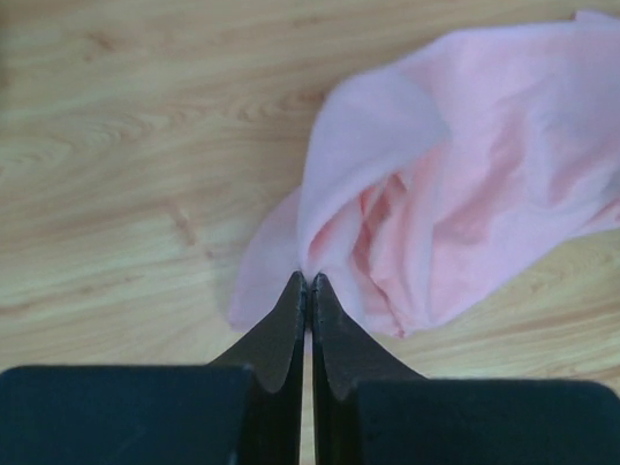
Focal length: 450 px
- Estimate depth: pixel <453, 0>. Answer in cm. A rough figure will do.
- about 40 cm
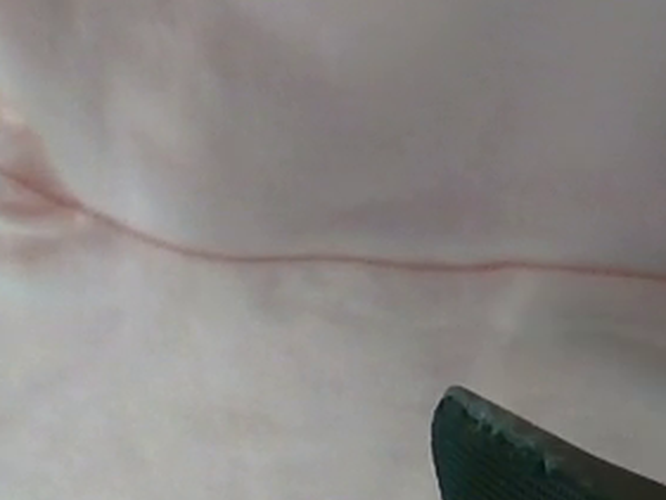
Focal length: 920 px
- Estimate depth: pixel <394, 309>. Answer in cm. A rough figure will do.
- about 18 cm
